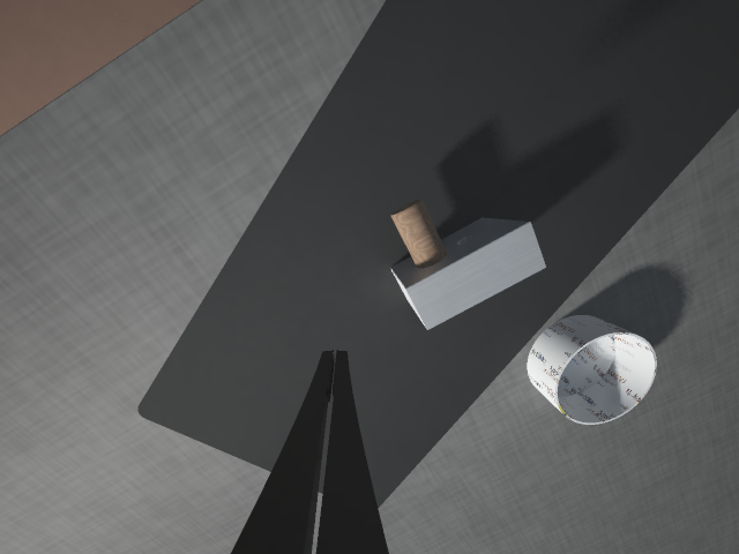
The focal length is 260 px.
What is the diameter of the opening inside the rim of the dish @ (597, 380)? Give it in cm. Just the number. 8.6
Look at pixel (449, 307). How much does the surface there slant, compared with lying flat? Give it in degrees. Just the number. 0
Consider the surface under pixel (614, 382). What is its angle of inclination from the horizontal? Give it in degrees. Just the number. 89
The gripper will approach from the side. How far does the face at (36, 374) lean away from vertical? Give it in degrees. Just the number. 90
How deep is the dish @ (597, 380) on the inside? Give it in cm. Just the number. 3.3
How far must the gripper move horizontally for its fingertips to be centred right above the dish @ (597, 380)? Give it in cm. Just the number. 23.7
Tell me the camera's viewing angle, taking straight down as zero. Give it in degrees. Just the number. 16
